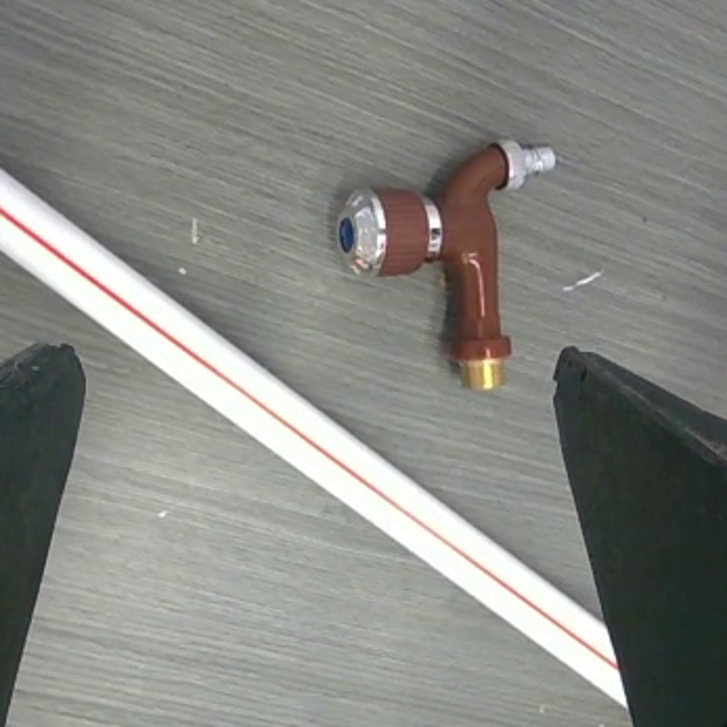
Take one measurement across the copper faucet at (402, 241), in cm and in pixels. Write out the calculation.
Real span ≈ 7.3 cm
Edges: (338, 227), (498, 264)
Apparent span = √((498 − 338)² + (264 − 227)²) = 164 px
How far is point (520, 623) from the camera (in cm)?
37.0
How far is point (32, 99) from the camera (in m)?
0.335
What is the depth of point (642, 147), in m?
0.409
